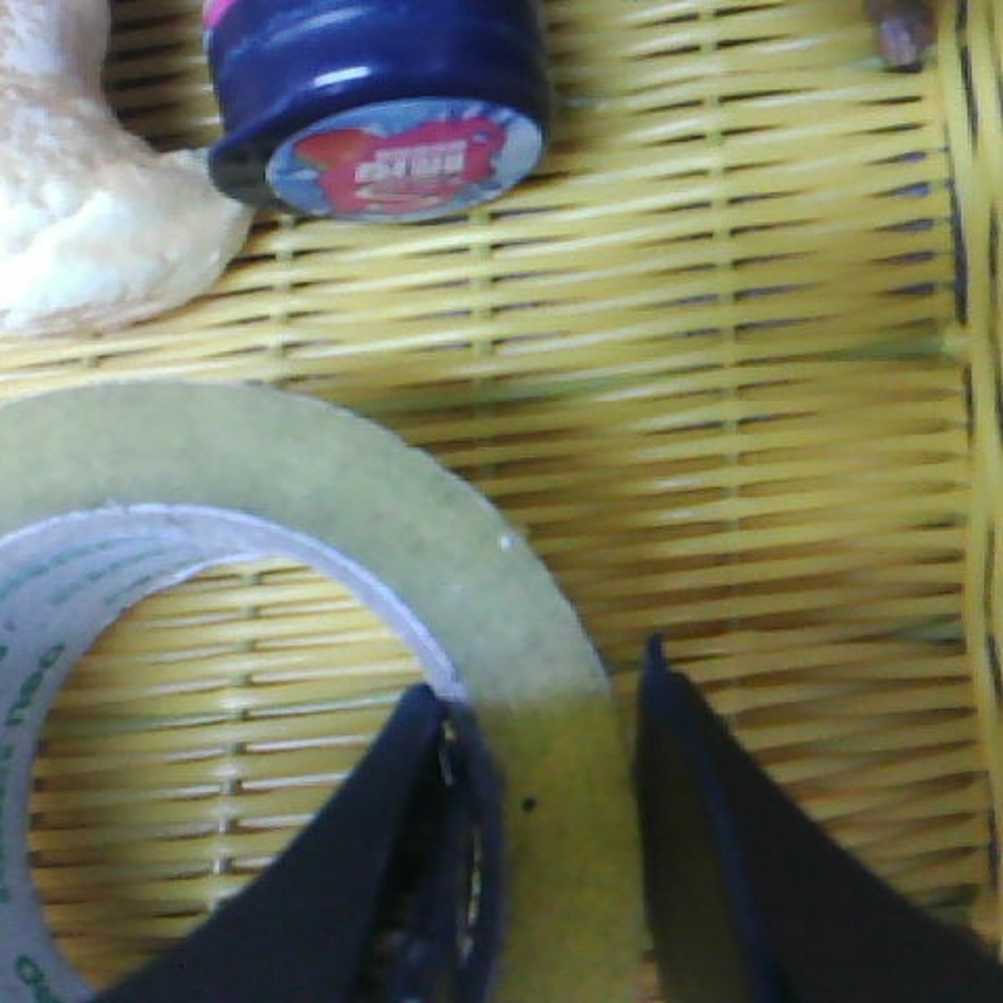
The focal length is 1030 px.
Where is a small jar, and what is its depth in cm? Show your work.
Location: (366, 109)
Endpoints: (222, 110), (550, 110)
Size in pixels = 550 − 222 = 328 px
True size ≈ 4.6 cm
Distance from the camera = focal length × true size / size in pixels = 1030 × 4.6 / 328 = 14.4 cm
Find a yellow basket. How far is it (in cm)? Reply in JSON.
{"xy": [905, 523], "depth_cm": 16.0}
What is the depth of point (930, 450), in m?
0.161
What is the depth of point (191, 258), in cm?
16.7
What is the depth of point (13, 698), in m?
0.146
